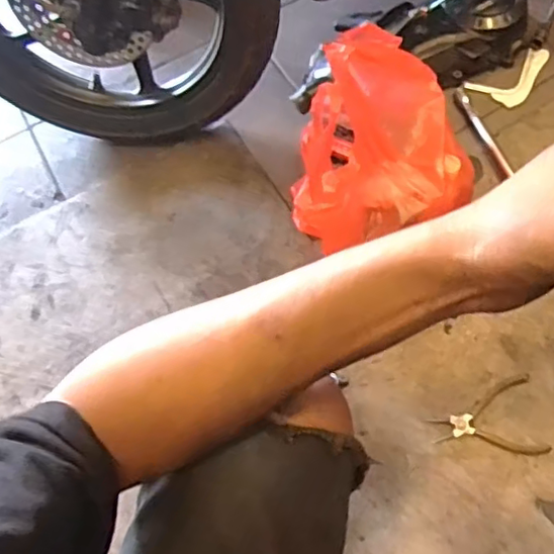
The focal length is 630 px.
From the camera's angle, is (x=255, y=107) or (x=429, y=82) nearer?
(x=429, y=82)

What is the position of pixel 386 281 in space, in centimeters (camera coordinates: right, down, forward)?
(5.3, 0.2, 30.1)

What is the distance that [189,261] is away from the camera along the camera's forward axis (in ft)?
3.283

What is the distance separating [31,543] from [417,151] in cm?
66.2

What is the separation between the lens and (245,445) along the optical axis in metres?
0.379

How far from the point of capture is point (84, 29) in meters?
0.810

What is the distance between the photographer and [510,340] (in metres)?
0.803

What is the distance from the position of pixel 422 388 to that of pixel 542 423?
0.497 ft

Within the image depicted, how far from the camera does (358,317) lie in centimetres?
31.6

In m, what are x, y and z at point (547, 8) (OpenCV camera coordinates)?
(0.465, -0.462, 1.015)

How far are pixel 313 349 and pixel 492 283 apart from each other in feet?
0.322

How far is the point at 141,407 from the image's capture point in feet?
1.130

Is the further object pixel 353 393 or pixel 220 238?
pixel 220 238

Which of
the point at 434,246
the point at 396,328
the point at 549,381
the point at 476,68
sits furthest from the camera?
the point at 476,68

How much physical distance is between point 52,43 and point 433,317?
744mm

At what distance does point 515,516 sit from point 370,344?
52.4cm

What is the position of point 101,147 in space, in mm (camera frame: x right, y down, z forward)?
(-274, -208, 1031)

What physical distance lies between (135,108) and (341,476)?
2.458ft

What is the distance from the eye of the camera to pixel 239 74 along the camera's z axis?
2.909ft

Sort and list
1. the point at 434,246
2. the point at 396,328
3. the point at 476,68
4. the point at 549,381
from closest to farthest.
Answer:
the point at 434,246
the point at 396,328
the point at 549,381
the point at 476,68

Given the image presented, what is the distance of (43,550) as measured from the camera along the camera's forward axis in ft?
0.981

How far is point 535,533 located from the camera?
0.720 m
